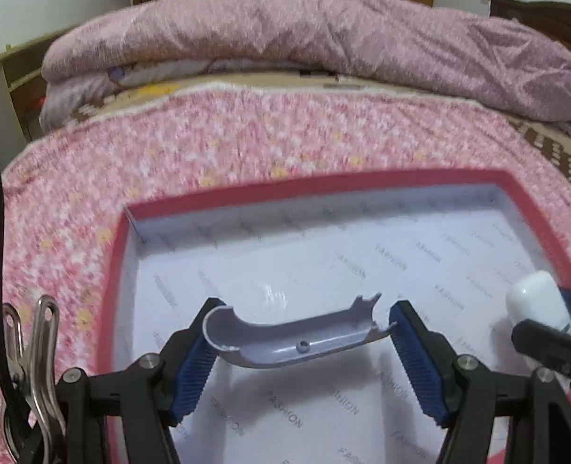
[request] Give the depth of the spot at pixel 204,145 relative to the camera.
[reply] Around 26.3cm.
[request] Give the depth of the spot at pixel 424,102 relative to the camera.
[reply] Around 38.1cm.
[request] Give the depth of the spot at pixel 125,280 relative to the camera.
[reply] Around 14.0cm.
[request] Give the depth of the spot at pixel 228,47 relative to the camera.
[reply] Around 47.8cm.
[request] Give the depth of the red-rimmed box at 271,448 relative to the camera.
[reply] Around 10.3cm.
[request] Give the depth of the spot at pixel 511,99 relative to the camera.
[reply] Around 42.6cm.
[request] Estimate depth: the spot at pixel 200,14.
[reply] About 46.0cm.
